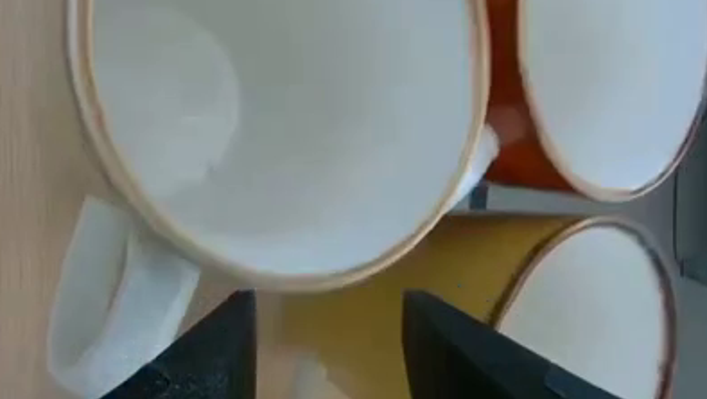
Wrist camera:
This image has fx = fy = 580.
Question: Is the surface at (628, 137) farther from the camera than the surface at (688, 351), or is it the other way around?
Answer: the surface at (688, 351)

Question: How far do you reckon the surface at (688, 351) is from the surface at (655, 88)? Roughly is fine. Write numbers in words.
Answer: two hundred seventy-seven centimetres

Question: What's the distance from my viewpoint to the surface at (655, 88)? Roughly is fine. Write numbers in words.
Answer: nineteen centimetres

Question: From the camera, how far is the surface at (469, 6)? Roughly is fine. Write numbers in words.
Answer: fourteen centimetres

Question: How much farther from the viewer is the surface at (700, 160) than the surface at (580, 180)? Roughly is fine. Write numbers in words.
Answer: two hundred thirty-one centimetres

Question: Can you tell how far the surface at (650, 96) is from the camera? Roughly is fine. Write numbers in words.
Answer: nineteen centimetres

